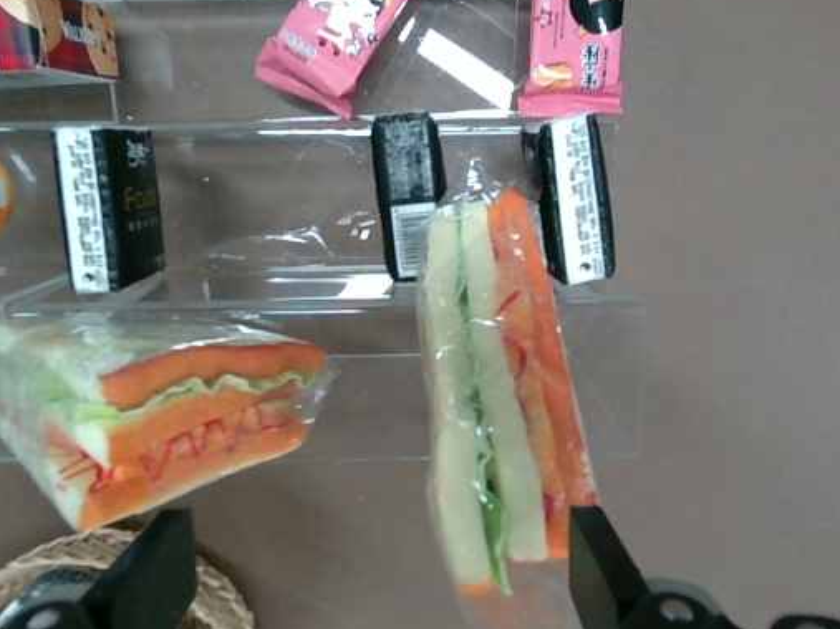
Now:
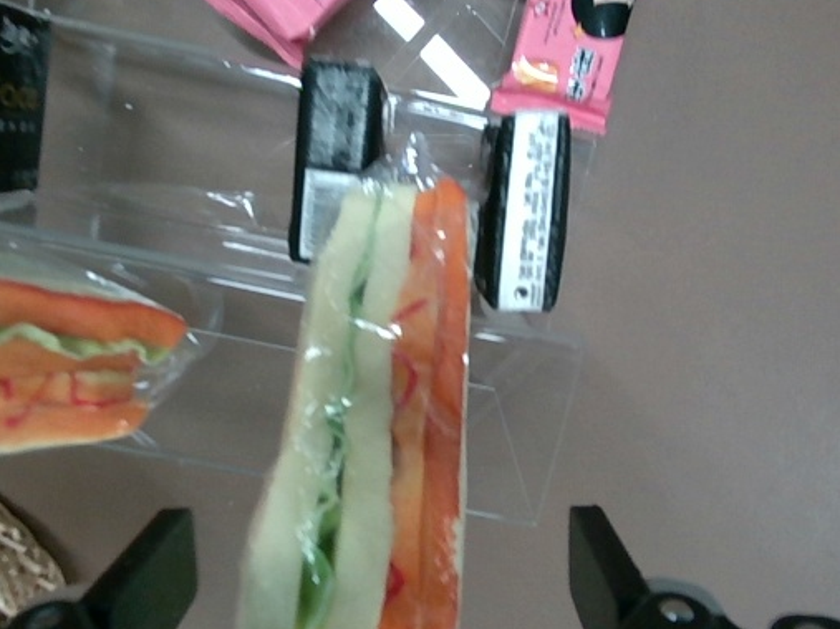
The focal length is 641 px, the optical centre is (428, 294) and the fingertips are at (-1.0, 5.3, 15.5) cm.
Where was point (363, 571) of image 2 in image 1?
[525, 500]
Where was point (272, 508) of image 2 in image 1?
[446, 470]
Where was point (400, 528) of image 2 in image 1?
[543, 465]
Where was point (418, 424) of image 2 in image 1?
[536, 387]
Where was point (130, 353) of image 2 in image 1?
[290, 382]
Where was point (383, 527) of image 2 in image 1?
[530, 466]
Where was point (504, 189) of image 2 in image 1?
[553, 186]
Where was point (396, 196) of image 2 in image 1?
[471, 213]
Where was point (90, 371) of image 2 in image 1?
[267, 402]
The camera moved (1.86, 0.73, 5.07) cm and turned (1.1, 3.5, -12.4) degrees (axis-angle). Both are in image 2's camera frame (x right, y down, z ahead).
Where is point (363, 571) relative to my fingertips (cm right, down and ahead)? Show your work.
In image 1: (525, 500)
Lens distortion: small
Without the rotation = (525, 500) rotated by (-1.1, -3.5, 12.4) degrees = (438, 524)
Parallax in x = 438 - 363 = 75 px
Pixels from centre = 438 - 428 = 10 px
Depth = (focal length * move right - pixels from centre * move ahead) / parallax = (641 * 1.86 - 10 * 5.07) / 75 = (1192.26 - 50.7) / 75 = 1141.56 / 75 = 15.2 cm
Right of the camera = (x - centre x) * depth / focal length = (363 - 428) * 15.2 / 641 = -1.5 cm
Down from the camera = (y - centre y) * depth / focal length = (571 - 294) * 15.2 / 641 = 6.6 cm
Offset = (right, down, depth) - fingertips = (-1.5, 6.6, 15.2) - (-1.0, 5.3, 15.5) = (-0.5, 1.3, -0.3) cm
Between the fingers? maybe
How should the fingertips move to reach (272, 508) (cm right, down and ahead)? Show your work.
In image 1: (446, 470)
Lens distortion: small
Without the rotation = (446, 470) rotated by (-1.1, -3.5, 12.4) degrees = (367, 479)
Parallax in x = 367 - 272 = 95 px
Pixels from centre = 367 - 428 = -61 px
Depth = (focal length * move right - pixels from centre * move ahead) / parallax = (641 * 1.86 - (-61) * 5.07) / 95 = (1192.26 - (-309.27)) / 95 = 1501.53 / 95 = 15.8 cm
Right of the camera = (x - centre x) * depth / focal length = (272 - 428) * 15.8 / 641 = -3.8 cm
Down from the camera = (y - centre y) * depth / focal length = (508 - 294) * 15.8 / 641 = 5.3 cm
Offset = (right, down, depth) - fingertips = (-3.8, 5.3, 15.8) - (-1.0, 5.3, 15.5) = (-2.8, 0.0, 0.3) cm
Between the fingers? maybe
